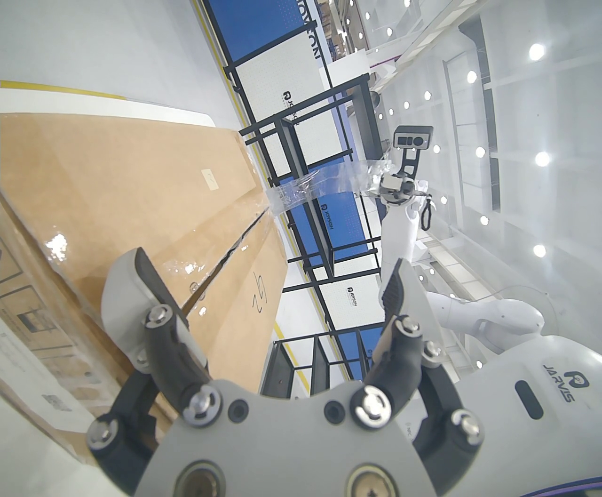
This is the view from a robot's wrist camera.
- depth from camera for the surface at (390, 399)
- Looks like 0.063 m.
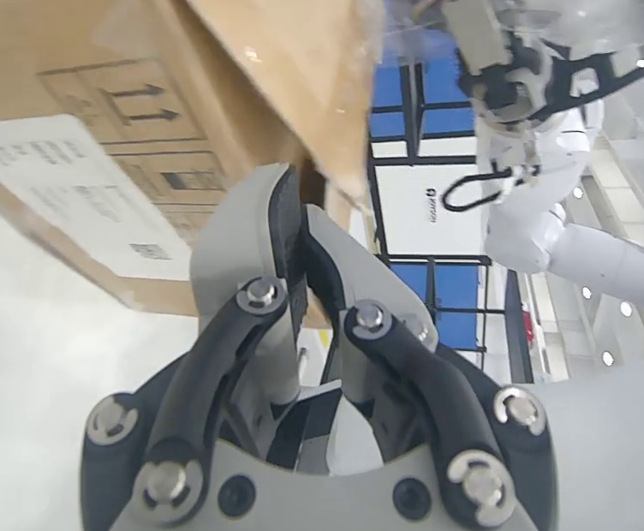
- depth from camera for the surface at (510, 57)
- Looks like 0.211 m.
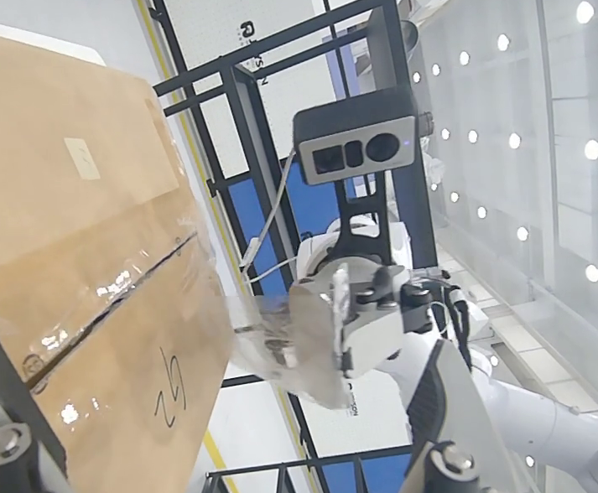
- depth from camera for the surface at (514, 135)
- Looks like 5.180 m.
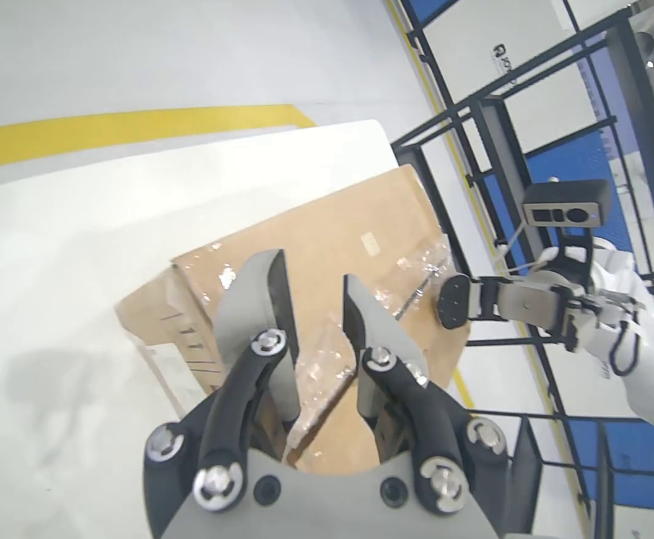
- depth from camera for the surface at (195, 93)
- Looks like 1.085 m.
